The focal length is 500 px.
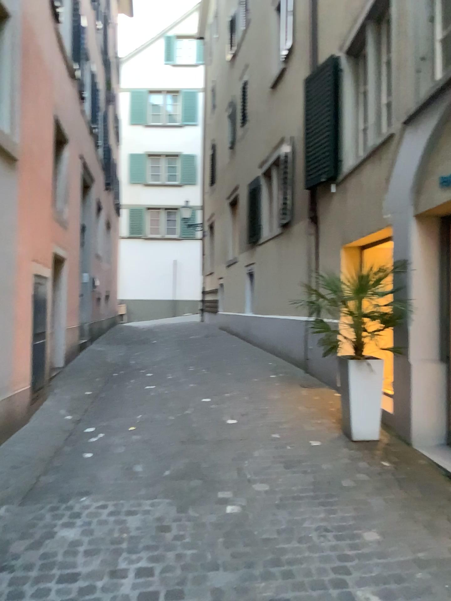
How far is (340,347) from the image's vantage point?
4.41 metres

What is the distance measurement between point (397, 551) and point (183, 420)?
8.58ft

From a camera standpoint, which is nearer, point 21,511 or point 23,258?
point 21,511

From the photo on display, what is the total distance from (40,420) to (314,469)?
262cm

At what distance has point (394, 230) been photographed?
4.46 meters

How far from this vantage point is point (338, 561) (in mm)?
2449

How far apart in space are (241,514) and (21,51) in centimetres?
403

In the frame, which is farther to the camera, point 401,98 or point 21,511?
point 401,98

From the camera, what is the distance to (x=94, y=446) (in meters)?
4.10

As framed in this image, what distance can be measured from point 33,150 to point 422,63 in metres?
3.49

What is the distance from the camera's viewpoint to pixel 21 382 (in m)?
4.44

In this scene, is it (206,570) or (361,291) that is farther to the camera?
(361,291)

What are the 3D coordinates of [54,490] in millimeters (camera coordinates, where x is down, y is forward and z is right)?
(1281, 3252, -1110)

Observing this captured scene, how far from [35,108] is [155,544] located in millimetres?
3864

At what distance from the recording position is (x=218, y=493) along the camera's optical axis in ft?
10.7

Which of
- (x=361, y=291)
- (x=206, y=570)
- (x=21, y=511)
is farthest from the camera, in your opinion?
(x=361, y=291)

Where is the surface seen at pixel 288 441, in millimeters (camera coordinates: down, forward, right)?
(1260, 4270, 550)

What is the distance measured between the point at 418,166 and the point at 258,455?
270cm

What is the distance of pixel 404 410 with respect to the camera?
434 cm

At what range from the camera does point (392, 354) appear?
450cm

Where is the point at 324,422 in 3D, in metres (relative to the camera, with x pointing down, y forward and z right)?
(1.24, 4.80, 0.96)

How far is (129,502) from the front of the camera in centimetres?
311

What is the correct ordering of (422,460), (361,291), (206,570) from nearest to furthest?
(206,570) → (422,460) → (361,291)
